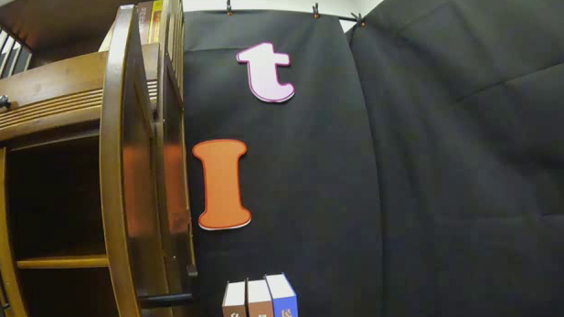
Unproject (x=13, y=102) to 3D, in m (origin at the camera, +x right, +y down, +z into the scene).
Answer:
(-0.465, -0.149, 0.351)

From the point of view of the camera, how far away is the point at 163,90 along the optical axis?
44.4cm

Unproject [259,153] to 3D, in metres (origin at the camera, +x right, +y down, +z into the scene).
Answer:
(-0.079, -0.023, 1.030)

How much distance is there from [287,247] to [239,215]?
213 mm

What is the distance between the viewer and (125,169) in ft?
0.46

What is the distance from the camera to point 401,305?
0.89 m

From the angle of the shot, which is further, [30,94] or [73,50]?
[73,50]

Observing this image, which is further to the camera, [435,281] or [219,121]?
[219,121]

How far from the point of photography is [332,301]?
0.95m

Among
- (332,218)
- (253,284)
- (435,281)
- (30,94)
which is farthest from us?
(332,218)

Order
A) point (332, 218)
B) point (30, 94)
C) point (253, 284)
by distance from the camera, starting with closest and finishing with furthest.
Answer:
point (30, 94)
point (253, 284)
point (332, 218)

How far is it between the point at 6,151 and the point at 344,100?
110.9 cm

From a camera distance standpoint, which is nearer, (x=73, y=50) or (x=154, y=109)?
(x=154, y=109)

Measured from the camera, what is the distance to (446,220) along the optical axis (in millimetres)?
789

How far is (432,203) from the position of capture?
85.4 centimetres

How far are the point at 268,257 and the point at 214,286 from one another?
0.22 meters

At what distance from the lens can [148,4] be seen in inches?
25.71

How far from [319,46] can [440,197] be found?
86.5cm

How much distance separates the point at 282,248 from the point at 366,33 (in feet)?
3.73

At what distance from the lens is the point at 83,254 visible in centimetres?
44.3

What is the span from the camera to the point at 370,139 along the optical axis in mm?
1127

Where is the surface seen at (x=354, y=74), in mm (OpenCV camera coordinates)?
(316, -422, 1203)

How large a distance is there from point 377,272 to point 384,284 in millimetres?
71
